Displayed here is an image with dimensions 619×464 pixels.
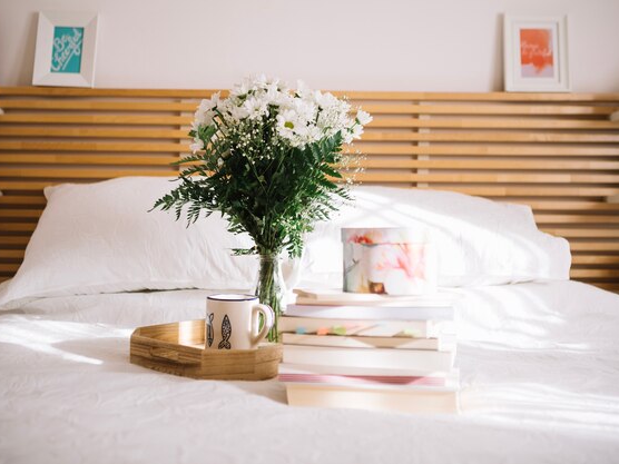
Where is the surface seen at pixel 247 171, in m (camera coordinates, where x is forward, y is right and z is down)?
(1.07, -0.12, -0.11)

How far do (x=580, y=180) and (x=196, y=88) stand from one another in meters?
1.75

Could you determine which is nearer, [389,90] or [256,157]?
[256,157]

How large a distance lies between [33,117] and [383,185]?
1.56m

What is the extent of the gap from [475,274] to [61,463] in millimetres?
1437

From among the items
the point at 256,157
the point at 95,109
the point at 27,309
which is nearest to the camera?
the point at 256,157

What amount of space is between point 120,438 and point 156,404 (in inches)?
5.1

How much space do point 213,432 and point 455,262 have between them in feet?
4.10

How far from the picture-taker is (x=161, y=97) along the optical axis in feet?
8.10

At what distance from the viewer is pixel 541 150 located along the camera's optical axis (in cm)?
249

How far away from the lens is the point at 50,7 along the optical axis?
2.53 m

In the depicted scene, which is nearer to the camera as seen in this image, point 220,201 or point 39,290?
point 220,201

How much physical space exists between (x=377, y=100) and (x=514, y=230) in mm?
933

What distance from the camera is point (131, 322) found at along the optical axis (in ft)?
4.85

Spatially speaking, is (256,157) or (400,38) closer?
(256,157)

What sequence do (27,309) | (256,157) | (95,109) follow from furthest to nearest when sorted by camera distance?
(95,109), (27,309), (256,157)

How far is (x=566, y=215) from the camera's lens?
2496mm

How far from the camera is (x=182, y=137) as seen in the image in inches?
95.9

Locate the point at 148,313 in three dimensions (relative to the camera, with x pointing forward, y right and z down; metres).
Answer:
(1.51, -0.43, 0.22)

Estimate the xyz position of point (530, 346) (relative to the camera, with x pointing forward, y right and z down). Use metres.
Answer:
(1.28, 0.50, 0.26)

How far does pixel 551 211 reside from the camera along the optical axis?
251 cm

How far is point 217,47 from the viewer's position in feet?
8.31

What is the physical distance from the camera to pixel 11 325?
1.41 m
